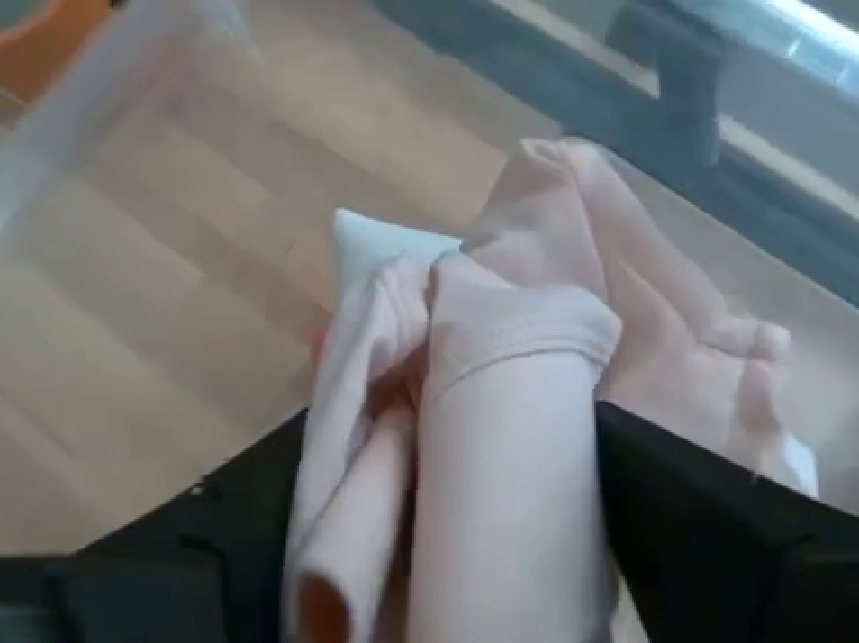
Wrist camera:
> teleop check: sideways distance from claw to the folded peach-pink cloth at (501, 460)? Tell me briefly.
2 mm right.
> What's the camera depth reading for the folded peach-pink cloth at (501, 460)? Tell me briefly.
Maybe 83 mm.
